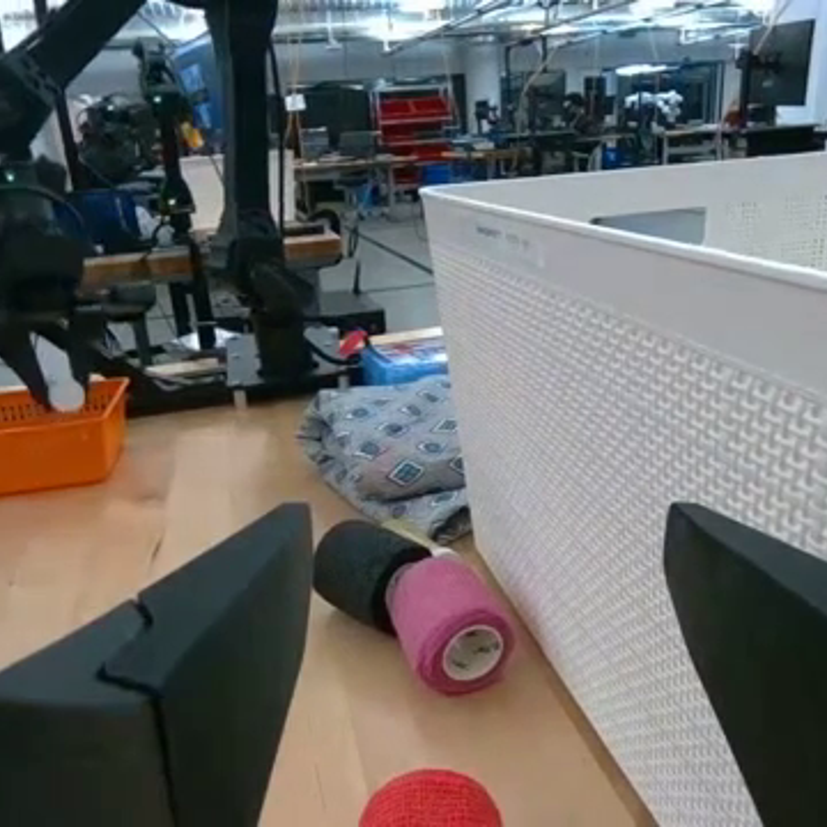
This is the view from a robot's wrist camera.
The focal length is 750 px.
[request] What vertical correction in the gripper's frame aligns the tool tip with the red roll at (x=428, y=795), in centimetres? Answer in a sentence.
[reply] In the gripper's frame, the vertical correction needed to align with the red roll at (x=428, y=795) is 14 cm down.
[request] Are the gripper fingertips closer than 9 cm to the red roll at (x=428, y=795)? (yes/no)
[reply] no
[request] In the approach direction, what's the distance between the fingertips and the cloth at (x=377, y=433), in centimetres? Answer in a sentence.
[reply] In the gripper's forward direction, the gap from the tips to the cloth at (x=377, y=433) measures 38 cm.
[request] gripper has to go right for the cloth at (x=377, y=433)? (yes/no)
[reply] no
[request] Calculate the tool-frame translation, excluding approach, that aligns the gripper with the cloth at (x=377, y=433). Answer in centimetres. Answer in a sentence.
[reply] To line the gripper up with the cloth at (x=377, y=433) in its own frame, it should move 5 cm left and 14 cm down.
